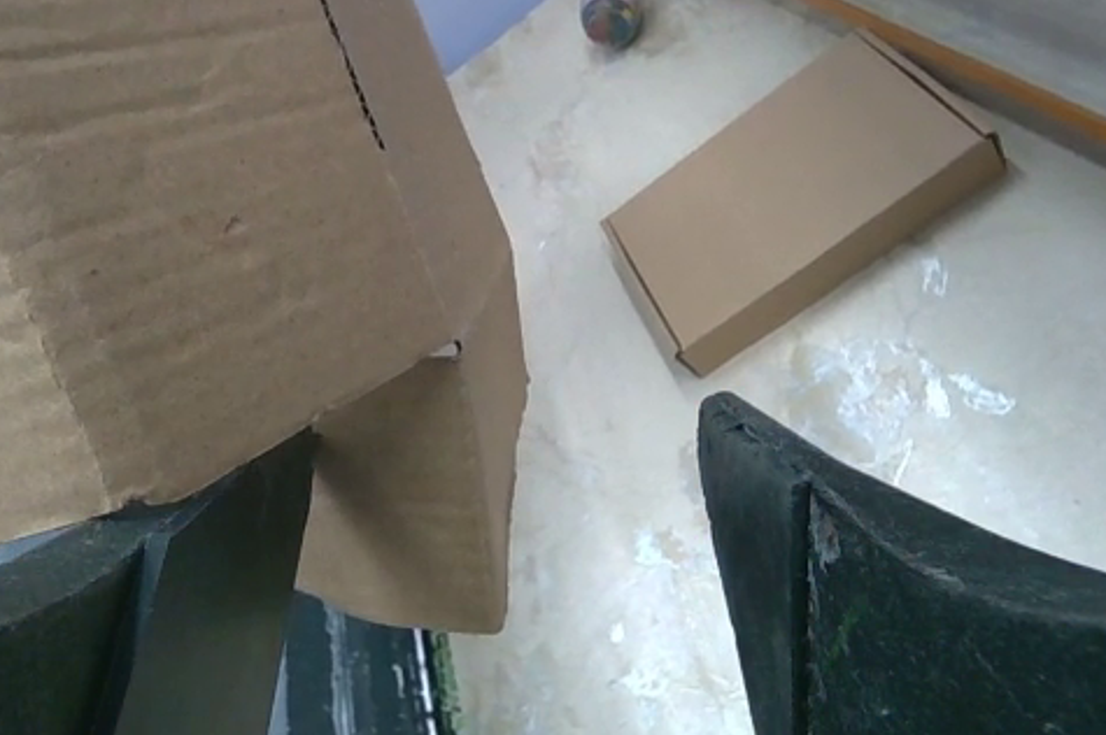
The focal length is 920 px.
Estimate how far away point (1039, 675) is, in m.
0.052
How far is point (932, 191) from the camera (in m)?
0.484
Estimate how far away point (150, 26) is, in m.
0.107
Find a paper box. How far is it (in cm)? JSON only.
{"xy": [858, 150], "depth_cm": 51.5}
